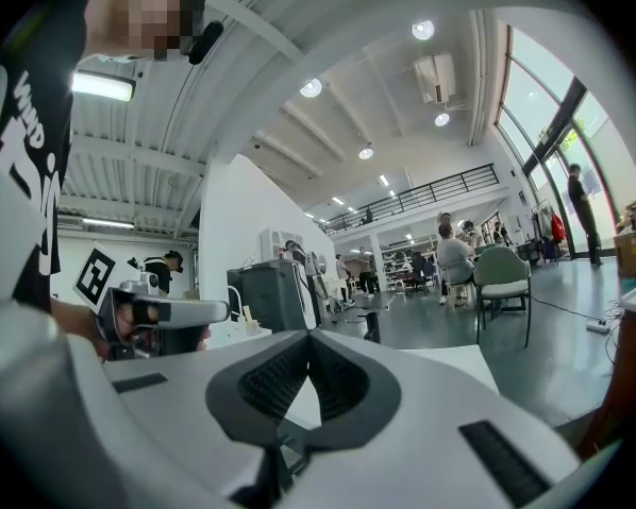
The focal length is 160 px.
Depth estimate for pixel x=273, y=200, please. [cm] 353 cm
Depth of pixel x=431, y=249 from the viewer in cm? 530 cm
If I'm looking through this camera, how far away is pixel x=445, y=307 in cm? 222 cm
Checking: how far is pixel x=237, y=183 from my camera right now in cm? 277 cm
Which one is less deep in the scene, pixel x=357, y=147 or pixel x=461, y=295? pixel x=461, y=295
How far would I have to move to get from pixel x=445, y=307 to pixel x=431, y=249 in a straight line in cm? 388 cm
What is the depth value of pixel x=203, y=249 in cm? 134 cm
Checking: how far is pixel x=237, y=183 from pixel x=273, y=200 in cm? 94 cm
